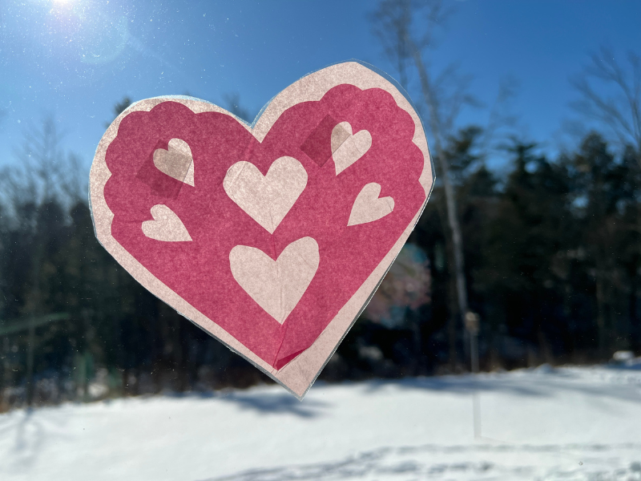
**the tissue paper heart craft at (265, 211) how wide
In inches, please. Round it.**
7in

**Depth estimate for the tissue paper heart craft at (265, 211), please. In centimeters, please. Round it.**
25cm

